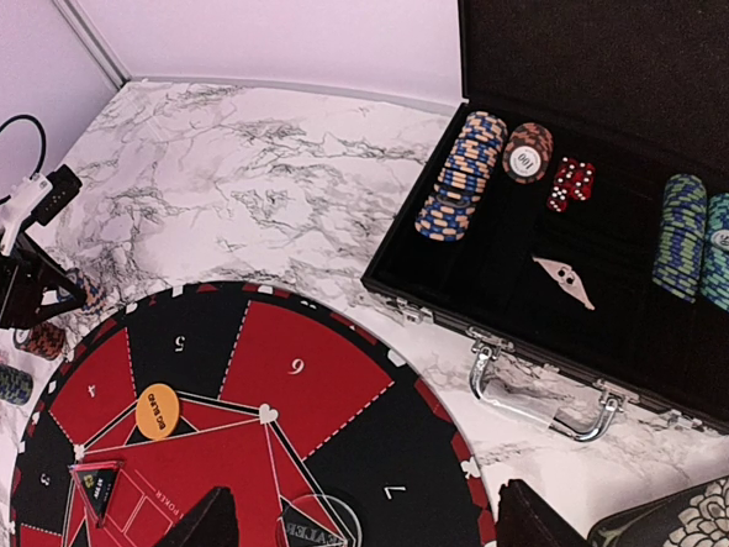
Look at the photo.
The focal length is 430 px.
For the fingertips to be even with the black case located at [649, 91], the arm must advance 237 mm.
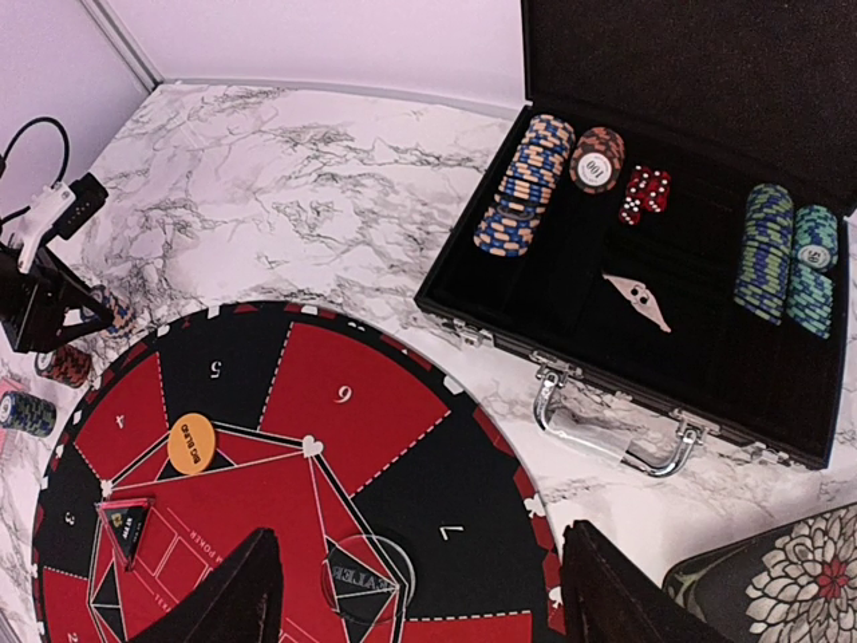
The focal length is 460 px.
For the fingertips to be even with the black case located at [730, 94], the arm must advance 233 mm.
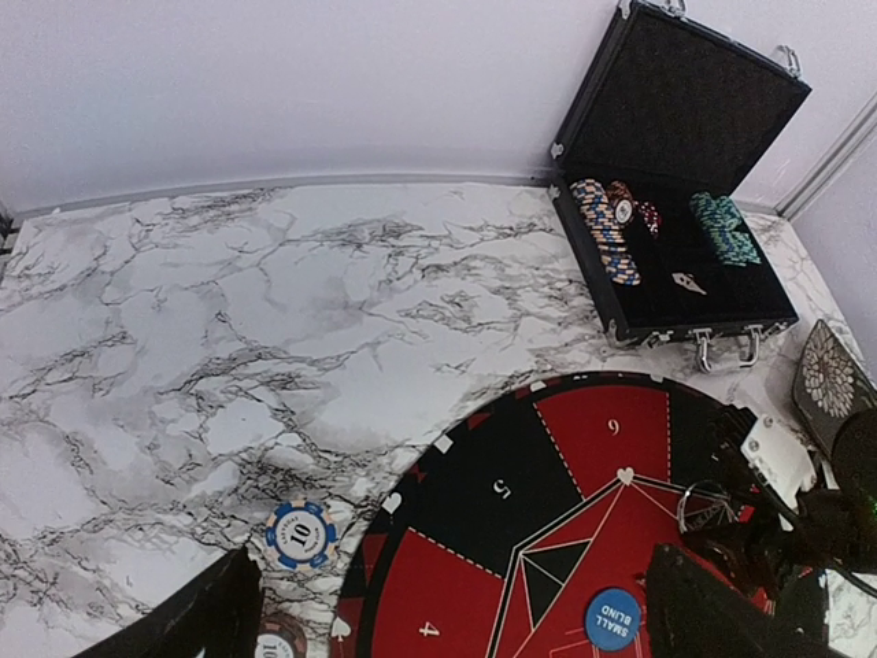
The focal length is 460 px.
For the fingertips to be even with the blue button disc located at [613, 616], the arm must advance 115 mm.
